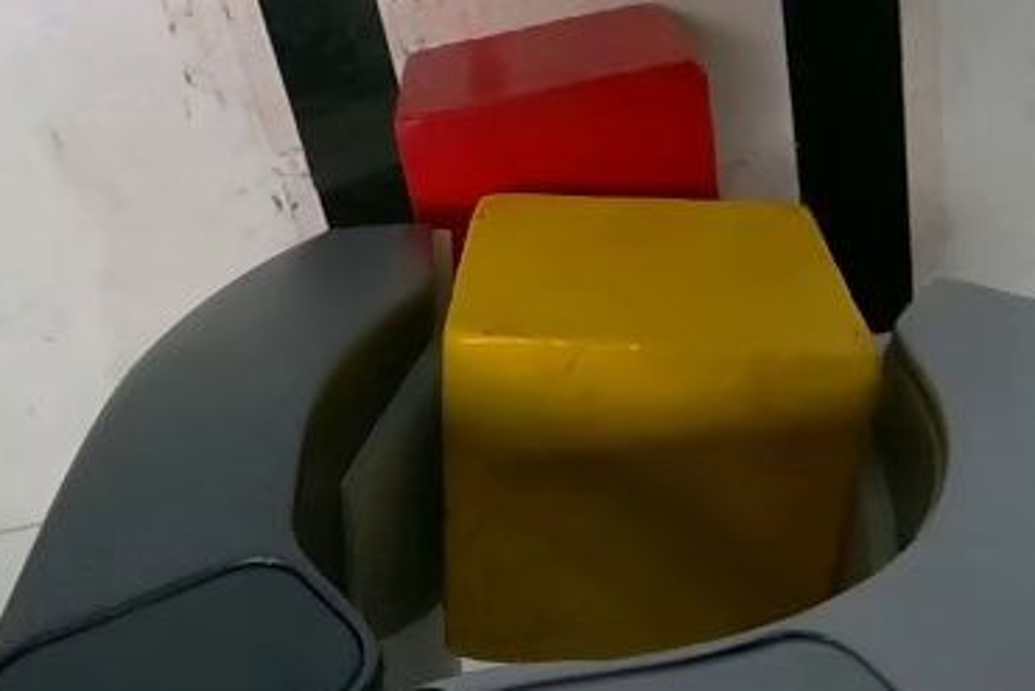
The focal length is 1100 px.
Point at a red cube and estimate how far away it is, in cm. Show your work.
Pixel: (563, 113)
Endpoints: (397, 147), (709, 95)
Span in pixels = √((709 − 397)² + (147 − 95)²) = 316 px
Real span ≈ 4.1 cm
Depth = focal length × real span ÷ span in pixels = 1100 × 4.1 ÷ 316 = 14.3 cm
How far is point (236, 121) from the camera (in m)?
0.179
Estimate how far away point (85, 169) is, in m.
0.183
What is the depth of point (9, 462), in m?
0.212
